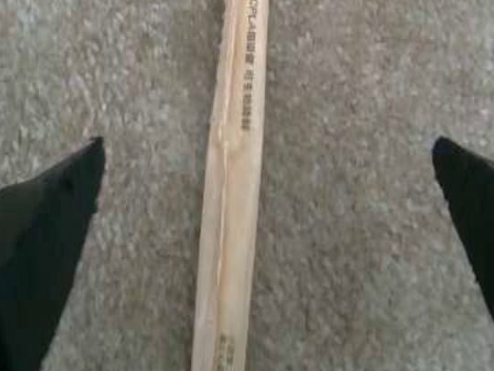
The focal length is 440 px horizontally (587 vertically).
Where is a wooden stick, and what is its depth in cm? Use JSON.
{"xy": [233, 172], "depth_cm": 14.0}
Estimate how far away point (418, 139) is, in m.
0.16
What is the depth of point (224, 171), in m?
0.14
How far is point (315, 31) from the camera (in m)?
0.17
